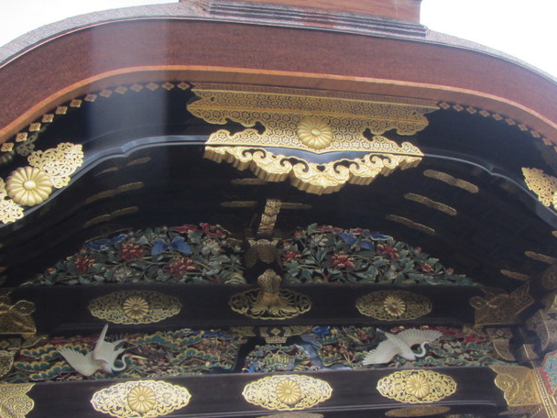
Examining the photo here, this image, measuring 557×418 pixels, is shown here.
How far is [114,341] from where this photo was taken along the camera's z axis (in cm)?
498

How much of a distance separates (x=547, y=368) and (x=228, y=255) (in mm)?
2642

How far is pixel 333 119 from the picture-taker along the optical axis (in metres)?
4.54

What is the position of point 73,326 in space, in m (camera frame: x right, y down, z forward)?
(-1.44, 0.83, 4.96)

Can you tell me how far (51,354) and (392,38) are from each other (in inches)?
123

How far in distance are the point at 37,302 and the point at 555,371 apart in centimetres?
390

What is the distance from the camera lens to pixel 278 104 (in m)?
4.42

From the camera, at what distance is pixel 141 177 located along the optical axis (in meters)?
4.59

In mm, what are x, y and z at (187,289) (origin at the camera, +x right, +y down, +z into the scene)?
(-674, 592, 5206)

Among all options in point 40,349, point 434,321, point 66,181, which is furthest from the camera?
point 434,321

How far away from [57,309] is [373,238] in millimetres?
2392

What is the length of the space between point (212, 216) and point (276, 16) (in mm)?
1545

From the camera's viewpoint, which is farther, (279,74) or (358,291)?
(358,291)

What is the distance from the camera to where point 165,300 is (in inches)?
204

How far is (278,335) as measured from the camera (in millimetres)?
5368

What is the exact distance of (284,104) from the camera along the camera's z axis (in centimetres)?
443

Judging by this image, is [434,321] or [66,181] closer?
[66,181]

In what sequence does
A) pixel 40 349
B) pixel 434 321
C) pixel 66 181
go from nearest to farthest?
pixel 66 181
pixel 40 349
pixel 434 321

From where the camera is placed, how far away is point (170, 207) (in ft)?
16.0

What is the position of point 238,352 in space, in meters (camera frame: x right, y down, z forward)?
(-0.30, 1.07, 5.25)

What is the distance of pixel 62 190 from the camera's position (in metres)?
3.96

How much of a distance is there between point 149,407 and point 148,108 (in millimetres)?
1940

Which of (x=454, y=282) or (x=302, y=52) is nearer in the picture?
(x=302, y=52)
